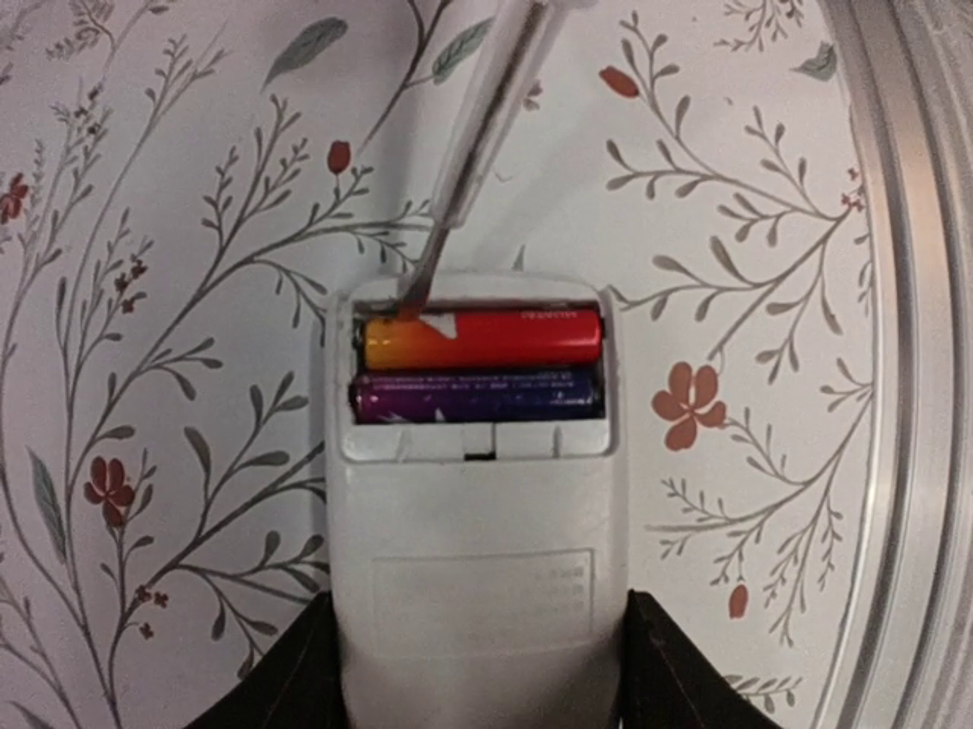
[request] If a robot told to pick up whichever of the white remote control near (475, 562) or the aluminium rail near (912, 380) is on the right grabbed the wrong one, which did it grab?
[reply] the white remote control
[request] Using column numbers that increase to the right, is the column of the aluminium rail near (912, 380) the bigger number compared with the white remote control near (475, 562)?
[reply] yes
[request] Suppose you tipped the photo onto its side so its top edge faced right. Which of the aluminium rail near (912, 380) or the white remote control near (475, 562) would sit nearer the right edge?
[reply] the aluminium rail
